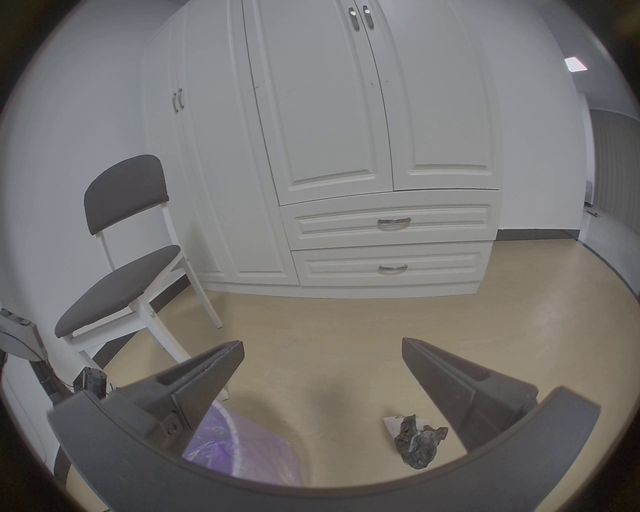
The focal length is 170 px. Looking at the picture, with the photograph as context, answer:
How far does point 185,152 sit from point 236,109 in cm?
33.8

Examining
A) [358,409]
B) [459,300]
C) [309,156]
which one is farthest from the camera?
[459,300]

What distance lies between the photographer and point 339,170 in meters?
0.51

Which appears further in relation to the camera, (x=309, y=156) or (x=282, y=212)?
(x=282, y=212)

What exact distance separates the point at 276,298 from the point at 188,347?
19.29 inches

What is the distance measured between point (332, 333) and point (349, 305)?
0.16 m

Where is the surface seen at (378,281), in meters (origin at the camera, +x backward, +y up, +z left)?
(-0.675, -0.103, -0.237)

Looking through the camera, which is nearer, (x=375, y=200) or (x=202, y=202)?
(x=375, y=200)

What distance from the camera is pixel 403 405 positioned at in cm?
33.6

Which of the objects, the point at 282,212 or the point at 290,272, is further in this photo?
the point at 290,272

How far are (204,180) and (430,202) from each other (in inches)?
35.10

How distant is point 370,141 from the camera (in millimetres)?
449

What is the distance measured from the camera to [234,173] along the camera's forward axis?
594 mm

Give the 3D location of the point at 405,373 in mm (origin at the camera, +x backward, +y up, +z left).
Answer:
(-418, -343, -251)

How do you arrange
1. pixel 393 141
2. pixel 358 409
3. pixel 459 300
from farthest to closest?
pixel 459 300 > pixel 393 141 > pixel 358 409

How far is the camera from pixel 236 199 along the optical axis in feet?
2.12

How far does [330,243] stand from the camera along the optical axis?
2.098ft

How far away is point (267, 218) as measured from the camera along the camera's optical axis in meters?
0.66

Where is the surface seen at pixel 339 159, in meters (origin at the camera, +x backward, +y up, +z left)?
(-0.498, 0.302, -0.062)

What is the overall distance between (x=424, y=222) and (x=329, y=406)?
62.7 centimetres

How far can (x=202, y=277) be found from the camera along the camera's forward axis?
0.96 meters

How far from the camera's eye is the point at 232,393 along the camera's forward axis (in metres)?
0.43

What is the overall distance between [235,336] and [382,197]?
31.01 inches
